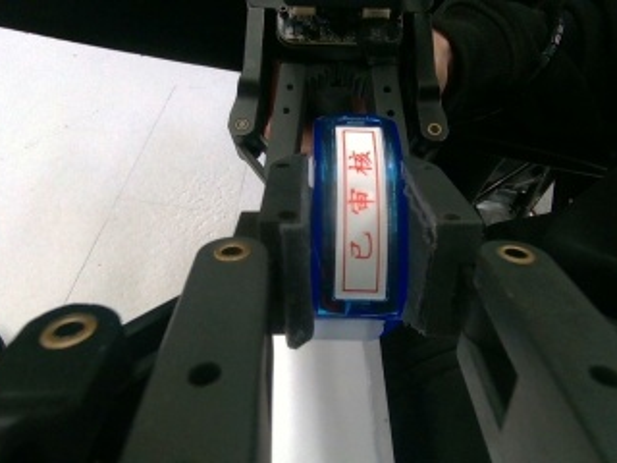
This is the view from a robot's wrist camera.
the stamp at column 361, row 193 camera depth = 9.4 cm
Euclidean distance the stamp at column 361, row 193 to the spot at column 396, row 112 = 6.8 cm
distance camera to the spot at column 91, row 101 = 40.9 cm
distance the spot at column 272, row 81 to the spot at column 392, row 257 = 9.9 cm
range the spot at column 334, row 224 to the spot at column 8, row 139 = 36.8 cm
